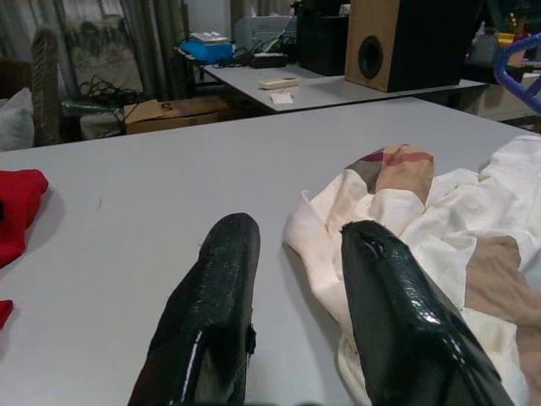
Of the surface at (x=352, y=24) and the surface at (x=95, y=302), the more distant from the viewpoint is the surface at (x=352, y=24).
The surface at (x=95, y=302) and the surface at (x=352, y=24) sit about 100.6 cm from each other.
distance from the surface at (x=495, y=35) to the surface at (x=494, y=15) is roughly 6.1 cm
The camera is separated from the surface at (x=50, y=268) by 33.8 cm.
